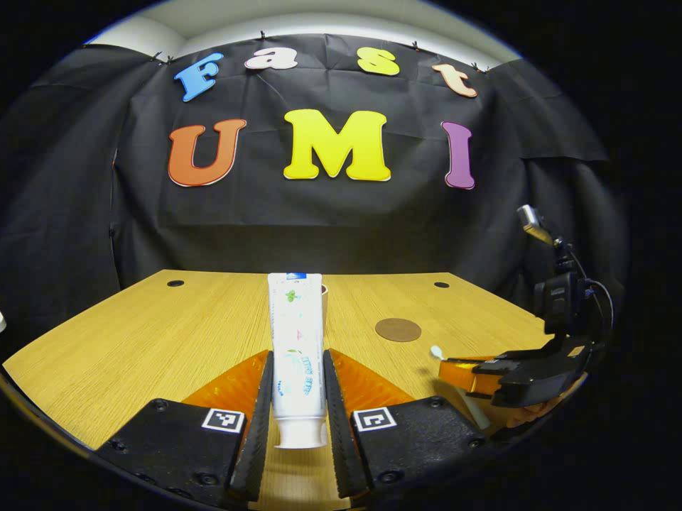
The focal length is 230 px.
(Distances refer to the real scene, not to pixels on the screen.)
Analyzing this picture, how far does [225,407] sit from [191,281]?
59.9 cm

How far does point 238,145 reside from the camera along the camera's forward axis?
0.594m

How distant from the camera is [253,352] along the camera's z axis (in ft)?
0.952

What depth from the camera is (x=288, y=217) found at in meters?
0.665

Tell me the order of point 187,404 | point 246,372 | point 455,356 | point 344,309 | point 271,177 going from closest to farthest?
point 187,404
point 246,372
point 455,356
point 344,309
point 271,177

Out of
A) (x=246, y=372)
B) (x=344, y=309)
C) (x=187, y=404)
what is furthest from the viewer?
(x=344, y=309)

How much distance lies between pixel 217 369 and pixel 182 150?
0.765 metres

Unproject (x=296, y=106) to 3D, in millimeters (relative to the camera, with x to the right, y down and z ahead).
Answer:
(-118, -572, 597)

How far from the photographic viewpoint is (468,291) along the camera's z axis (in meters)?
0.589

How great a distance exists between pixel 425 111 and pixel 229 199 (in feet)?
2.731

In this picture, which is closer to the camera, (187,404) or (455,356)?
(187,404)

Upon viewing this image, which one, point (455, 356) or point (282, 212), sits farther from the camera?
point (282, 212)

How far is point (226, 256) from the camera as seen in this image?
650mm

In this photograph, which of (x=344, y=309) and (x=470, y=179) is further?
(x=470, y=179)

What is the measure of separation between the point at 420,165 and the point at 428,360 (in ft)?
2.267

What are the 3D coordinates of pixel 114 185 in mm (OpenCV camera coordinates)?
(-784, -306, 461)

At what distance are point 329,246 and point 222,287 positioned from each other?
34.9cm

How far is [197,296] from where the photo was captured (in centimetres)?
44.8

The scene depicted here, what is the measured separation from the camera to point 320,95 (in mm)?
601

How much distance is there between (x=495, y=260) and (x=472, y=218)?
21.0 centimetres

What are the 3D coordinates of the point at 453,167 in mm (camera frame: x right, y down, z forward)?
(429, -363, 706)

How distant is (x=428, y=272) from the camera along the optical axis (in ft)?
2.554

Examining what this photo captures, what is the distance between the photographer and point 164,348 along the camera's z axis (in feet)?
0.786
